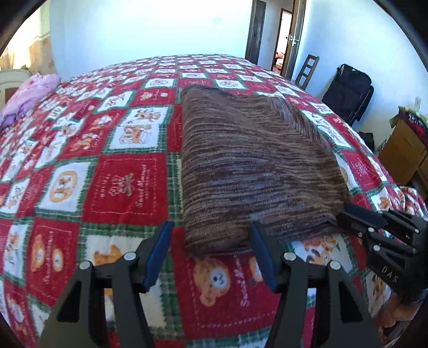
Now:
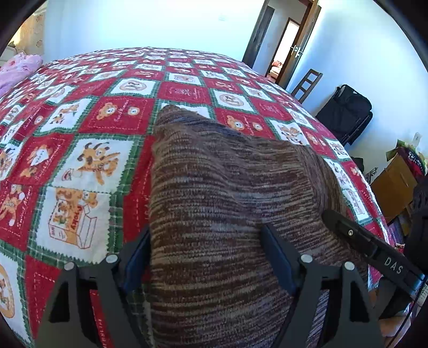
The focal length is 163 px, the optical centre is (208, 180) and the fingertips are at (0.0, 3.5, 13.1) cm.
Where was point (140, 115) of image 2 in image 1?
[169, 96]
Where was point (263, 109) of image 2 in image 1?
[252, 86]
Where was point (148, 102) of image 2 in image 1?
[172, 90]
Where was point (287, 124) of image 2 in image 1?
[271, 94]
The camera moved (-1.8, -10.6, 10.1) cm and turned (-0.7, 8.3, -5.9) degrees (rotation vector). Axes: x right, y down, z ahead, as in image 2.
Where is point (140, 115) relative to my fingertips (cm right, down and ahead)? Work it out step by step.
Match in image 1: (169, 96)
Lens distortion: too large to triangulate
Estimated depth ≈ 18.4 cm
Right of the camera ≈ -8.8 cm
Down from the camera ≈ -8.3 cm
From the fingertips = (right, down, depth) - fingertips = (-8.8, -8.3, 18.4) - (0.0, 3.5, 13.1) = (-8.8, -11.8, 5.3) cm
Between the fingers? no
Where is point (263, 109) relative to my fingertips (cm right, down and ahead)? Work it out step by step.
Match in image 1: (252, 86)
Lens distortion: too large to triangulate
Estimated depth ≈ 29.4 cm
Right of the camera ≈ 11.0 cm
Down from the camera ≈ -14.5 cm
From the fingertips = (right, down, depth) - fingertips = (11.0, -14.5, 29.4) - (0.0, 3.5, 13.1) = (11.0, -18.0, 16.3) cm
Between the fingers? no
